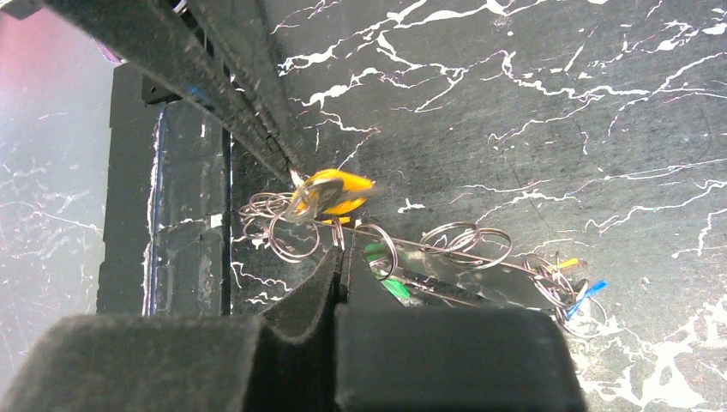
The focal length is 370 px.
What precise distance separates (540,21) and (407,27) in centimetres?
8.4

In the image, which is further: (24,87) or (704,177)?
(24,87)

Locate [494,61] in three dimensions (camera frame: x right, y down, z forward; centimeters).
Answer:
(8.1, -9.2, 22.9)

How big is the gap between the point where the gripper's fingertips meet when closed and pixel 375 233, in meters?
0.081

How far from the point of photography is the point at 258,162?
0.271 metres

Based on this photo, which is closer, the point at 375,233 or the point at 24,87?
the point at 375,233

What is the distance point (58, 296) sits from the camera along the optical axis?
311 millimetres

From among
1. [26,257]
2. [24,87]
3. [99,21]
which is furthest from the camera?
[24,87]

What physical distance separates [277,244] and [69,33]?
364 mm

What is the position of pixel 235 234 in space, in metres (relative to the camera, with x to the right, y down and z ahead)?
(-0.092, 0.018, 0.265)

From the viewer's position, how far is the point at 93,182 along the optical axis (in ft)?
1.073

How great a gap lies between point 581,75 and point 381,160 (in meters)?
0.125

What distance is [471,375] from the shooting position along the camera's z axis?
30mm

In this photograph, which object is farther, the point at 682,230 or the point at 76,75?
the point at 76,75

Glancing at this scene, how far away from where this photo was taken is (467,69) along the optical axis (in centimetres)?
23.4

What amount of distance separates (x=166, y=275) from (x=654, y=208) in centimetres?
31.5

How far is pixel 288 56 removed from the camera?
0.934 ft

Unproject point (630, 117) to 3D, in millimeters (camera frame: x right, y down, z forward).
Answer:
(143, -50, 197)

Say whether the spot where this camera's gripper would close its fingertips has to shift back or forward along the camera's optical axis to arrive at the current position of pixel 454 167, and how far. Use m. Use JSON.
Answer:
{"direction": "forward", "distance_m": 0.074}

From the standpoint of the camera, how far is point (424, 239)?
0.720 ft

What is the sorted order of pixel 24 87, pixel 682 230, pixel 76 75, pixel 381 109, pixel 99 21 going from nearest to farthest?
pixel 99 21, pixel 682 230, pixel 381 109, pixel 76 75, pixel 24 87

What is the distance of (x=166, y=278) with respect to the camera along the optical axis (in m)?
0.279

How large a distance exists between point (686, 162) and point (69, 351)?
244 mm

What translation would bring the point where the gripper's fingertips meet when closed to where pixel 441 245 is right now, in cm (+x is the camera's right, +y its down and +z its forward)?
(5.3, 0.3, 6.7)

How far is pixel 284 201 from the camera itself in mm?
256

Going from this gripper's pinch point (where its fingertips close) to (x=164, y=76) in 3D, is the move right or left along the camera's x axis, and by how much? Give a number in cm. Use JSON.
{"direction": "left", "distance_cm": 3.8}

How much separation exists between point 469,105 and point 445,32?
0.057 meters
